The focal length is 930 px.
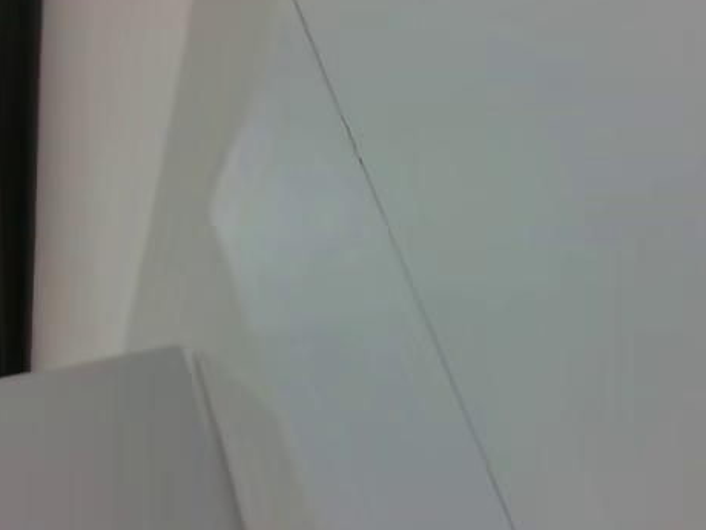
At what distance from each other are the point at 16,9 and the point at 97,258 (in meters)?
0.89

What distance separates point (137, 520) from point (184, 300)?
31.4cm

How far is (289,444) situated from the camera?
1.02m

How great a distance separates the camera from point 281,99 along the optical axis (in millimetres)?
889

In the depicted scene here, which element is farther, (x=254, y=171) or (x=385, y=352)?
(x=254, y=171)

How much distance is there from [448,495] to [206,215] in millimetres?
625

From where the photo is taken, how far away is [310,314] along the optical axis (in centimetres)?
90.1

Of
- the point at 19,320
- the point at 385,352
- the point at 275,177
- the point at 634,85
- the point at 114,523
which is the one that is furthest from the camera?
the point at 19,320

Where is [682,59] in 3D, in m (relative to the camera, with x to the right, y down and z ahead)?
(0.155, -0.097, 0.438)

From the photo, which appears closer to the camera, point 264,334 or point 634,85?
point 634,85

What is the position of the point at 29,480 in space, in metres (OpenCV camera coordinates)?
(-0.440, 0.294, 1.290)

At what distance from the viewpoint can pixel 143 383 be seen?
139.3 cm

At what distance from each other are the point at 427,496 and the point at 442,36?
357mm

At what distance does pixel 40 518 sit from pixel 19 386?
7.84 inches

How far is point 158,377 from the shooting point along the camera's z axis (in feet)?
4.60

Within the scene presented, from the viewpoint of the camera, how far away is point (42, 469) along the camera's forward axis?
4.268 feet

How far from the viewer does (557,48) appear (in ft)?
1.70

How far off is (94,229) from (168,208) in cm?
59.4

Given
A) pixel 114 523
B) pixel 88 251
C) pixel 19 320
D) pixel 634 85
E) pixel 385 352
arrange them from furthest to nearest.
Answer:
1. pixel 19 320
2. pixel 88 251
3. pixel 114 523
4. pixel 385 352
5. pixel 634 85

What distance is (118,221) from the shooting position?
1708 mm

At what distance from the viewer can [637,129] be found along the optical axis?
470mm

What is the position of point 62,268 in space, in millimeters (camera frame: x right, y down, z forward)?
(-720, 9, 2361)

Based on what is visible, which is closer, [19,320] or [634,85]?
[634,85]
